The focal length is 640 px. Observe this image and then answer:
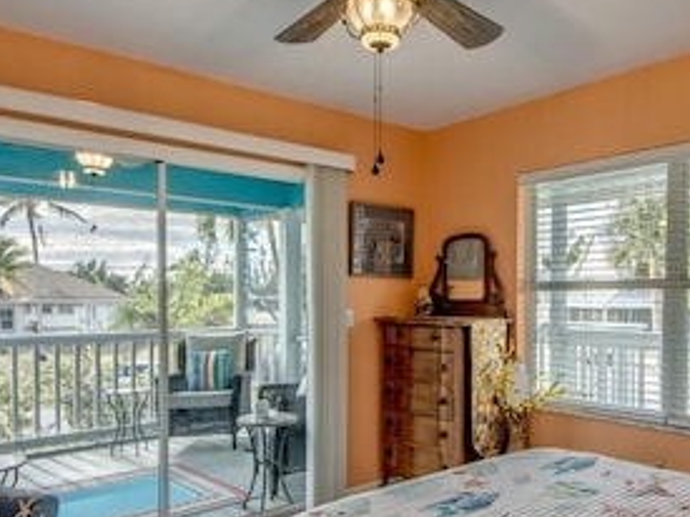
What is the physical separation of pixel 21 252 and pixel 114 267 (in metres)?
0.45

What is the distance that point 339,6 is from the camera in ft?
6.73

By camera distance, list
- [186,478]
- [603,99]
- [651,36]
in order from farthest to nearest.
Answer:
1. [186,478]
2. [603,99]
3. [651,36]

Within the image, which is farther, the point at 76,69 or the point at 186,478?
the point at 186,478

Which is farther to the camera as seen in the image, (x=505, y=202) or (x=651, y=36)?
(x=505, y=202)

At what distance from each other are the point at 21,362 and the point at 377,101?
8.79 ft

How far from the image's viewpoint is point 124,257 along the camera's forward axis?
3.78 metres

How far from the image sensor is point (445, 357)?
12.4 ft

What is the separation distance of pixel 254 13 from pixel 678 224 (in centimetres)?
228

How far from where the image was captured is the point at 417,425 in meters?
3.98

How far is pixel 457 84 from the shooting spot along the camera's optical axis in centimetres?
370

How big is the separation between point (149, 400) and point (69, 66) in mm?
2066

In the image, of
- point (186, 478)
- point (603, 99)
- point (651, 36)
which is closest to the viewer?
point (651, 36)

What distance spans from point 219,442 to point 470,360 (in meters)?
1.96

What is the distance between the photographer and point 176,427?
3.96 m

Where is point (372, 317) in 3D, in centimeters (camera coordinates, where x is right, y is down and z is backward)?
(21, 42, -430)

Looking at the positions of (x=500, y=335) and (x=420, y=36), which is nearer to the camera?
(x=420, y=36)

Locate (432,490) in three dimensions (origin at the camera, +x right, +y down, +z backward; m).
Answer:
(0.32, 0.83, -2.16)

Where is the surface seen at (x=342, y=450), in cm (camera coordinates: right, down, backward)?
(0, 122, -389)

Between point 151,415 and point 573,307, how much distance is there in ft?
8.98

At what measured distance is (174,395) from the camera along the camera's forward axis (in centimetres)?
389

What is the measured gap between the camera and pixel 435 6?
84.7 inches

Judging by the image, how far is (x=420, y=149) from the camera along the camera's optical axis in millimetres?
4659
